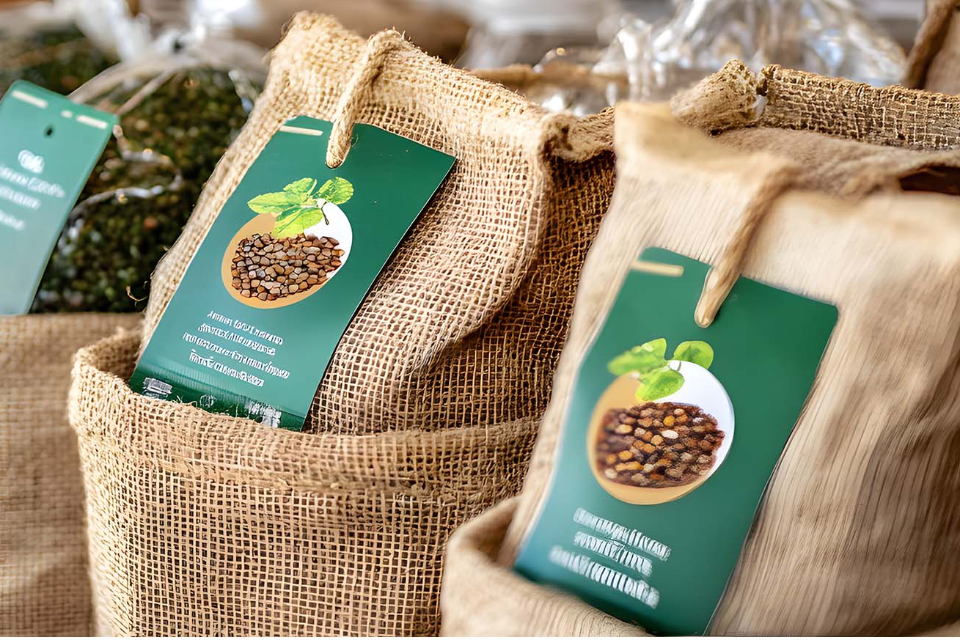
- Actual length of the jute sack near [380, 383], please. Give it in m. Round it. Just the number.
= 0.22
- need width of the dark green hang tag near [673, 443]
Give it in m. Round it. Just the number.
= 0.06
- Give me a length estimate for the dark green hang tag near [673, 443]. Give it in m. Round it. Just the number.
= 0.11
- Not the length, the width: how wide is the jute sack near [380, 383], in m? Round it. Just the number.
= 0.15
